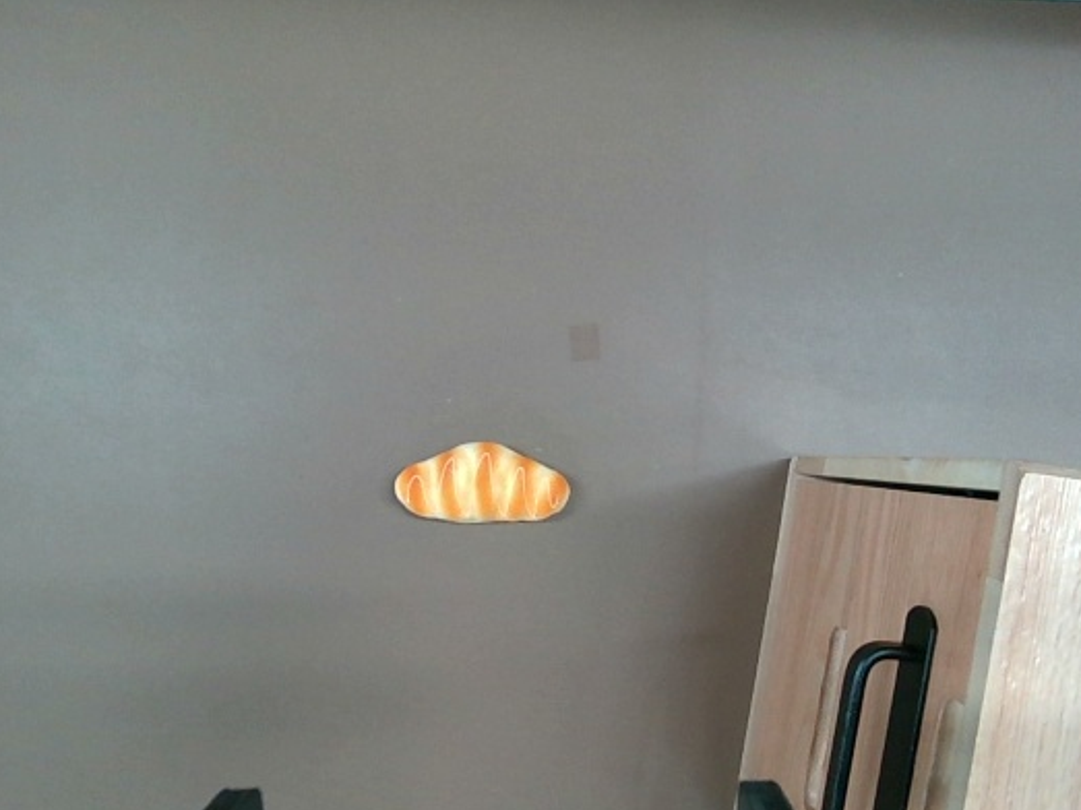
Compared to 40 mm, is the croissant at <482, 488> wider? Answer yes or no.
yes

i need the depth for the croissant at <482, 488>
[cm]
approximately 61.8 cm

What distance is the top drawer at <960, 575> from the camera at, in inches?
approximately 14.6 in

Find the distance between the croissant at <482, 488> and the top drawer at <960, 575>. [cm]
approximately 35.0 cm

